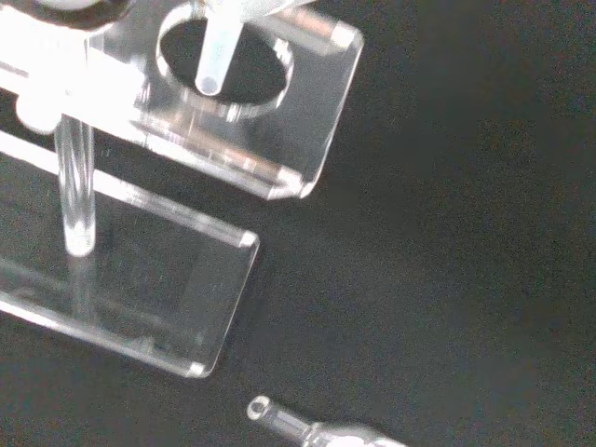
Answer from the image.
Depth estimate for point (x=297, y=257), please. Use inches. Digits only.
15.4
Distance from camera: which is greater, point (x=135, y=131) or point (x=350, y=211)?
point (x=350, y=211)
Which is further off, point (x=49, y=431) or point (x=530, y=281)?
point (x=530, y=281)
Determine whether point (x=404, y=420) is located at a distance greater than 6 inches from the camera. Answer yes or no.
yes
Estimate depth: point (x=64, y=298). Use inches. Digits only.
13.0
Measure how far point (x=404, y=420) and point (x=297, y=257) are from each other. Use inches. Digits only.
4.9
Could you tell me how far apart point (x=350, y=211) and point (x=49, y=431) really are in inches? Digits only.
9.4
